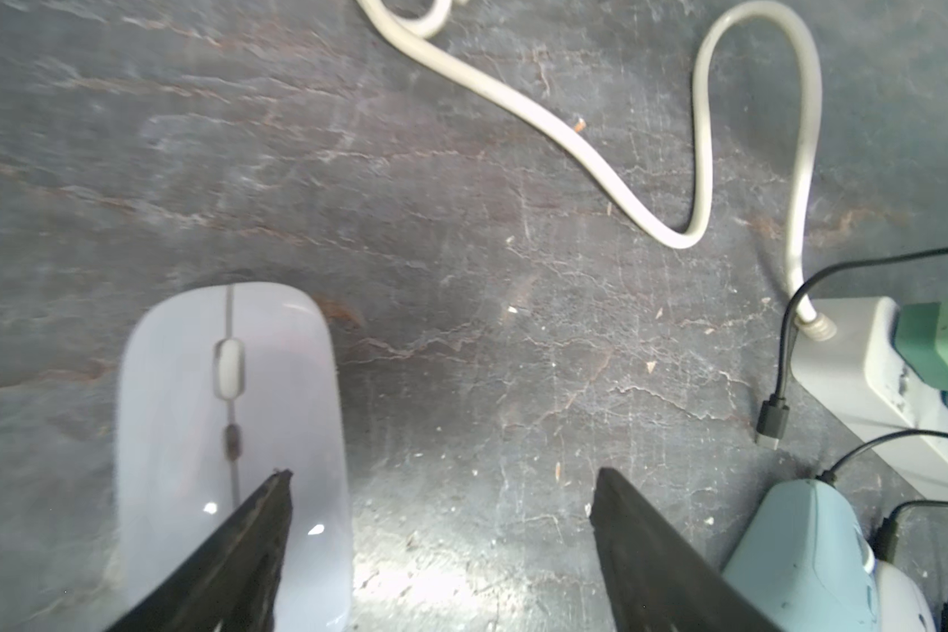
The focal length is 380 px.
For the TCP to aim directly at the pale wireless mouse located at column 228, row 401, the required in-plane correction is 61 mm to the left and 11 mm up.
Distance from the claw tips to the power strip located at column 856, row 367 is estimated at 221 mm.
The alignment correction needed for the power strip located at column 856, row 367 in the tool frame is 202 mm to the right and 28 mm down.
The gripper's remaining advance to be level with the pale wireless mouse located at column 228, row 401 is 21 mm.
